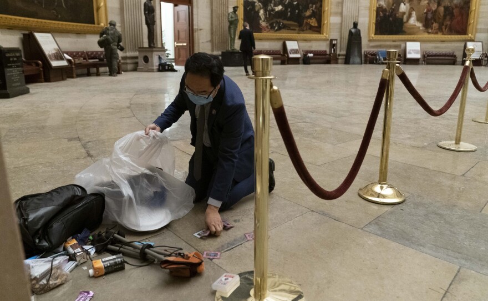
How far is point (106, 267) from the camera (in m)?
1.889
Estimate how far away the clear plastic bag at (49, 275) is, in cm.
176.8
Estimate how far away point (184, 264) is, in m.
1.843
